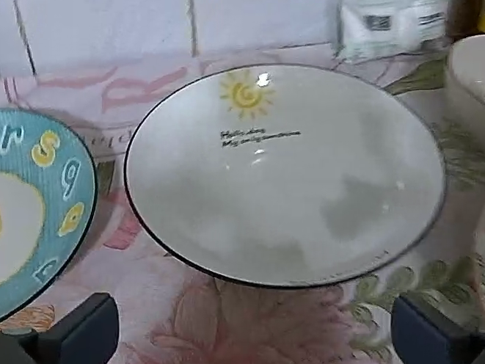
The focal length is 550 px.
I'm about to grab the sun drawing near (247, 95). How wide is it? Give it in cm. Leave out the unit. 3.9
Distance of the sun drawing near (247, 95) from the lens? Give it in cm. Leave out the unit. 41.2
